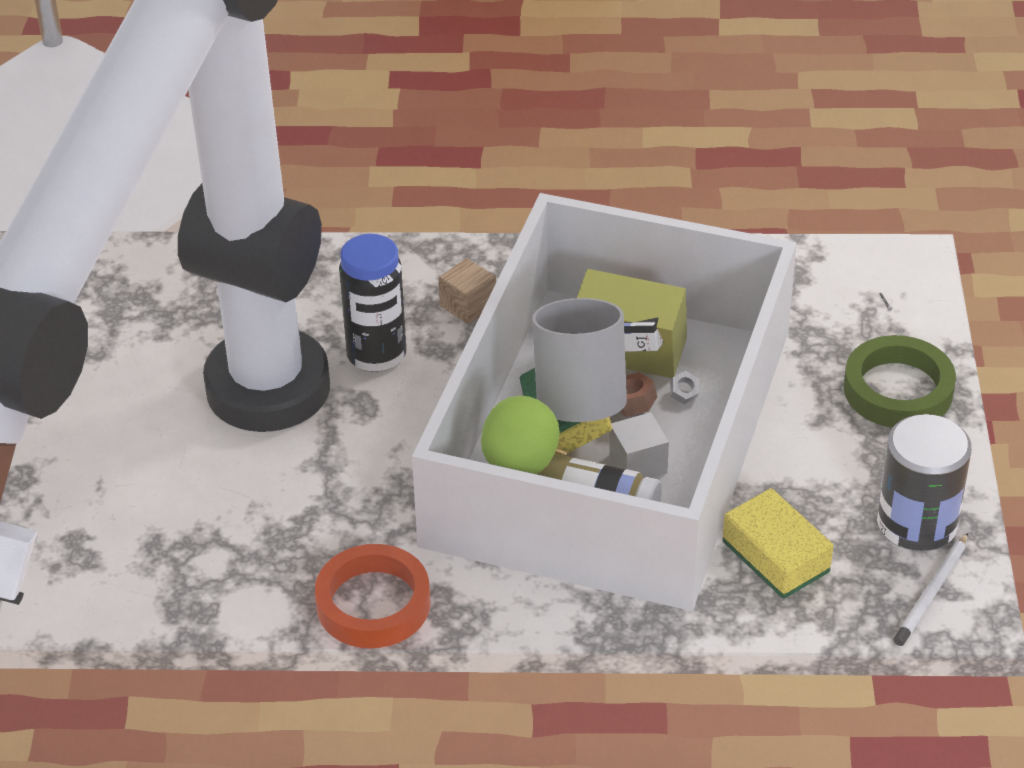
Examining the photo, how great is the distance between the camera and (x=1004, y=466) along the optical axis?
3.194m

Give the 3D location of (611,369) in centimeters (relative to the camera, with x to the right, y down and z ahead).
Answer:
(9.0, -1.3, 209.2)

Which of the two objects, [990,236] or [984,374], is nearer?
[984,374]

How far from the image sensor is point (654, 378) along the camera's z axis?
7.463ft

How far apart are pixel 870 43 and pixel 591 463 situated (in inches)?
78.24

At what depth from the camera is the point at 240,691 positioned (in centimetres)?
293.1

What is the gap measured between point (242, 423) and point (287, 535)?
14.4cm

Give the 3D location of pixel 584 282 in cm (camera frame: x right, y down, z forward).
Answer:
(7.0, -9.8, 224.6)

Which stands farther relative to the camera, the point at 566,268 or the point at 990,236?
the point at 990,236

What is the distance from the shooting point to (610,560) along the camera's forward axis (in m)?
2.052

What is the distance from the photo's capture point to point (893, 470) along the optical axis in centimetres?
206.1

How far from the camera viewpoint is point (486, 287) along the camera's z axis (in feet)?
7.640

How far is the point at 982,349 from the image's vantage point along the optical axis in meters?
3.363

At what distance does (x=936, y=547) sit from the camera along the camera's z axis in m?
2.106

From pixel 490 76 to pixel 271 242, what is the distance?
1.820m

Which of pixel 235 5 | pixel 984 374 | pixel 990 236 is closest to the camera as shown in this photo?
pixel 235 5

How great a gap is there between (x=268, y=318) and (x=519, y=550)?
0.325 m
